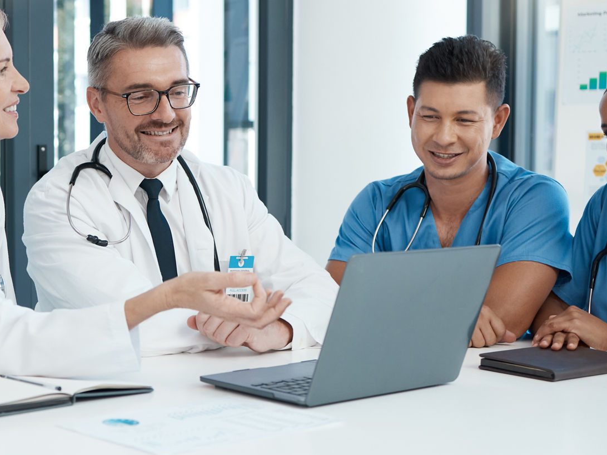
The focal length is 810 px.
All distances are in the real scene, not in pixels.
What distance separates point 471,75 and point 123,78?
888 millimetres

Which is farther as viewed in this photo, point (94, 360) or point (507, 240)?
point (507, 240)

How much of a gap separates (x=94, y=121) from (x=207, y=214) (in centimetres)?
115

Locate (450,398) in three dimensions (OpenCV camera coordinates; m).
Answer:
(0.22, 0.26, 1.22)

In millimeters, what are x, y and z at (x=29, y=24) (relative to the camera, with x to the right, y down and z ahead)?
(-914, -679, 2713)

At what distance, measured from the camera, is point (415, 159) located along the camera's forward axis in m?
3.69

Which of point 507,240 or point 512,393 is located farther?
point 507,240

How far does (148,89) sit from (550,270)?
1071 millimetres

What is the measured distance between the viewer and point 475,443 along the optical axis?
3.22 ft

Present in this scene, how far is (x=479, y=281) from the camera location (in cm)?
128

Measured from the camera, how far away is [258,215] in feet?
7.06

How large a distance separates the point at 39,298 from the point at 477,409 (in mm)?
1182

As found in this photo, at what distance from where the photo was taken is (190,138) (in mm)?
3534

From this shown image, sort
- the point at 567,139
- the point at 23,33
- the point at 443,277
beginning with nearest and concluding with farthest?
the point at 443,277
the point at 23,33
the point at 567,139

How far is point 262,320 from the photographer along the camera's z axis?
1.29m

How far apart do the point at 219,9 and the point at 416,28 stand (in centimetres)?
87

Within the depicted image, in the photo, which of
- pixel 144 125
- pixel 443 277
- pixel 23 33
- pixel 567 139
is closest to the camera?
pixel 443 277

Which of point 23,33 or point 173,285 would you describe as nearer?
point 173,285

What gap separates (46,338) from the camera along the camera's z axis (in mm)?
1262

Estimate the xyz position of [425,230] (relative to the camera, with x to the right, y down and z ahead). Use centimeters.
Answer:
(33, 1, 217)

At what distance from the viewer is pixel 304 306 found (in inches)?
67.5

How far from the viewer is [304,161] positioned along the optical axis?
3.79 meters

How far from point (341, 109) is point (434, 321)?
2.53m
